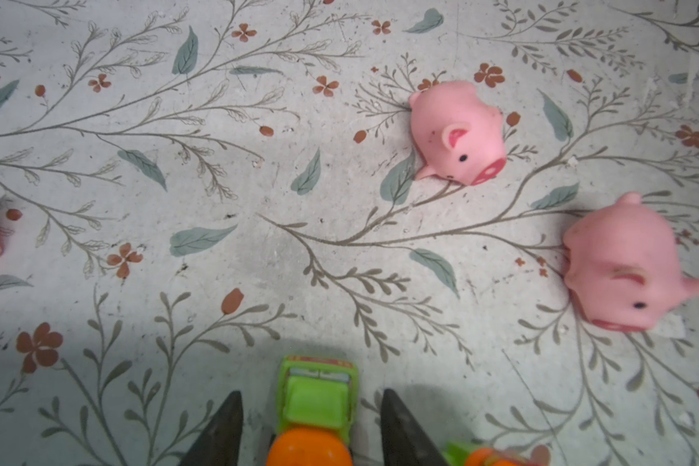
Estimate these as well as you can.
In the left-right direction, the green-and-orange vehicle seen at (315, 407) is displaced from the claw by 2 mm right.
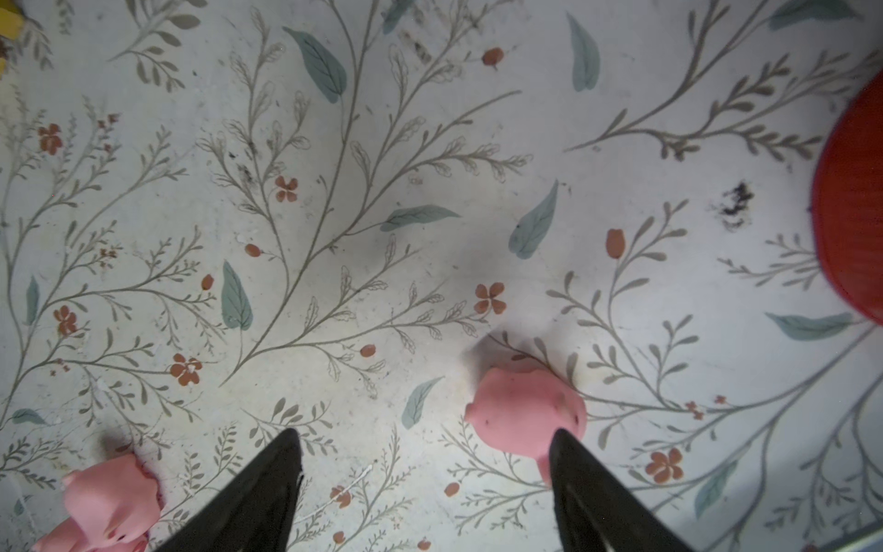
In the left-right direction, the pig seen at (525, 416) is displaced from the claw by 39 mm right.
